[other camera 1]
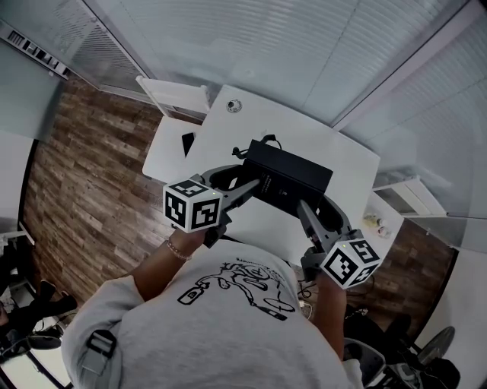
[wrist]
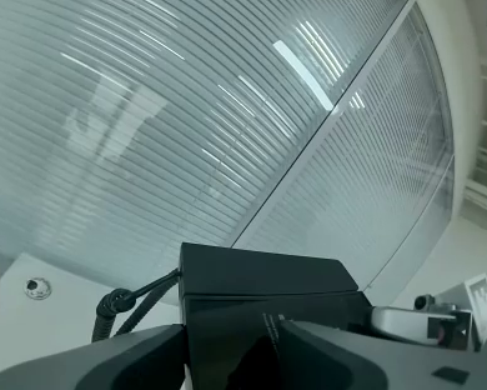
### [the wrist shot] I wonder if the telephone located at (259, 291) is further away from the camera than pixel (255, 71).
nope

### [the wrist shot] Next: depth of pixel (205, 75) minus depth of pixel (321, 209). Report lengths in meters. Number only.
-0.259

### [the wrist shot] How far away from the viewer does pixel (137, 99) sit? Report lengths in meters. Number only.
0.370

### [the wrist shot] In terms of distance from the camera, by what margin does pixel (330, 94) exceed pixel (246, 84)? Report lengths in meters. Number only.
0.089

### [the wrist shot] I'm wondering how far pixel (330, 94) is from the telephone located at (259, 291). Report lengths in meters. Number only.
0.626

